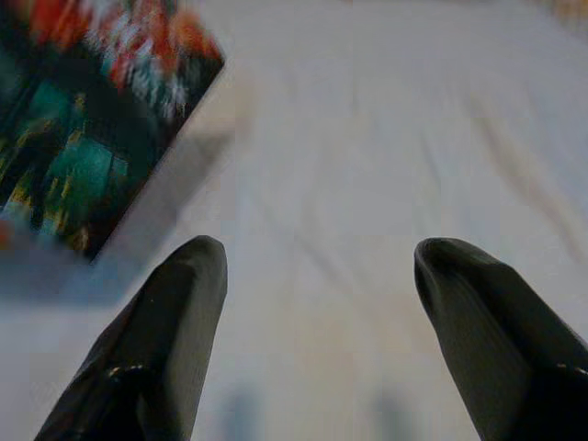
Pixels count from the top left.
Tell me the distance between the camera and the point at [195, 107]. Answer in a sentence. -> It's roughly 25.6cm from the lens.
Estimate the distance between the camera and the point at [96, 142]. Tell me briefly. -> Approximately 19.5cm.
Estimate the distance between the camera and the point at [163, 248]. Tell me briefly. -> 23.3cm from the camera.
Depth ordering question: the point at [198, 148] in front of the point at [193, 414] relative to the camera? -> no
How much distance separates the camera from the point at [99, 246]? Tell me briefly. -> Approximately 19.8cm.
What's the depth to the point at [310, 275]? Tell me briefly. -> 22.9cm, roughly.
